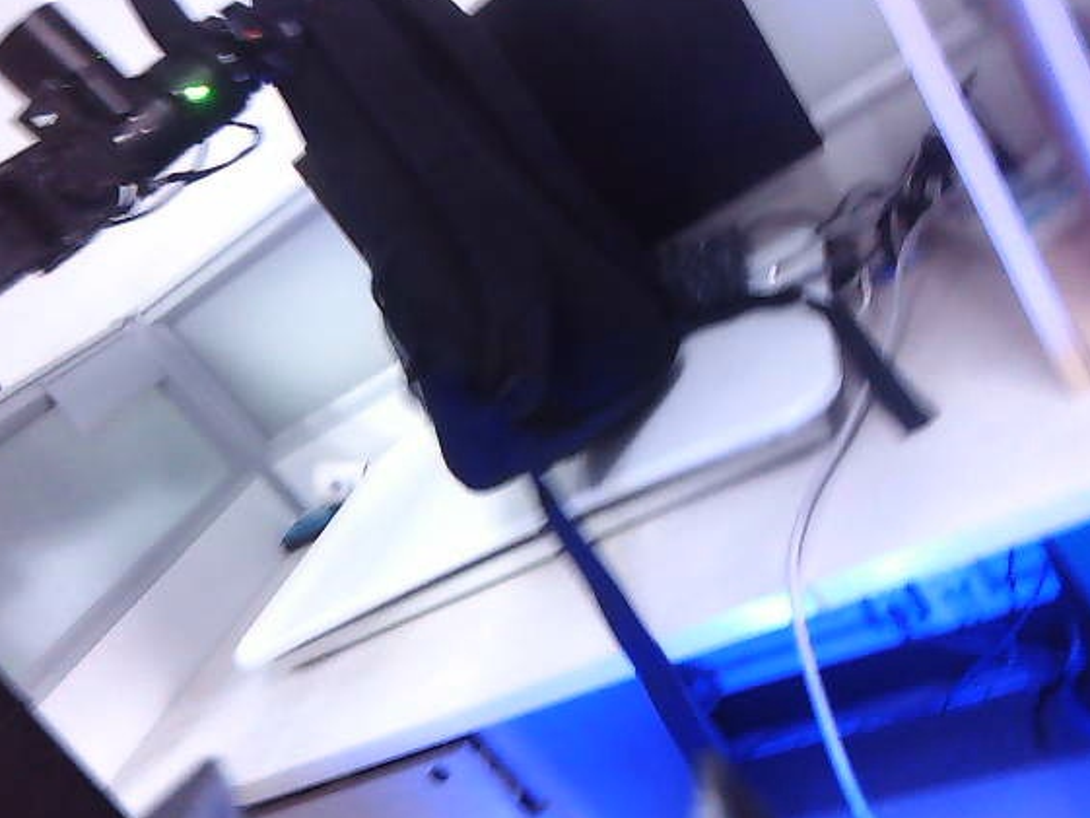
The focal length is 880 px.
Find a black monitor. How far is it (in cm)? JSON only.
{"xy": [647, 63], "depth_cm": 93.5}
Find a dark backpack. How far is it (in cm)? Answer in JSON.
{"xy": [531, 325], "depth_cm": 79.1}
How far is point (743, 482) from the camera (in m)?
0.754
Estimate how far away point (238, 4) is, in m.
0.650
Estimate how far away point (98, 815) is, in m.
0.497
